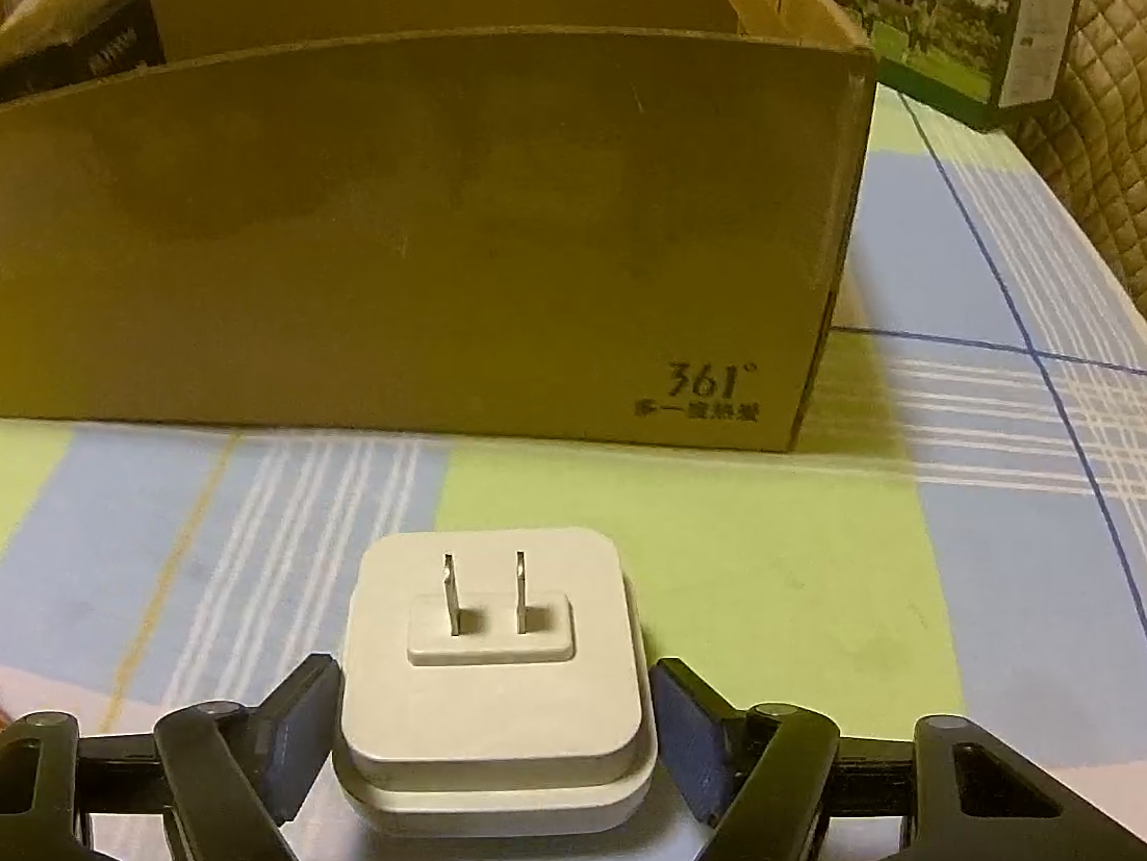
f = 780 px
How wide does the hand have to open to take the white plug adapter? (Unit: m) about 0.050 m
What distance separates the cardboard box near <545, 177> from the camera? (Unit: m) about 0.169 m
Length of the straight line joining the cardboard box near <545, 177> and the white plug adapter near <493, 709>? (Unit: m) about 0.117 m
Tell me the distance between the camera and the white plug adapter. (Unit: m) about 0.122 m
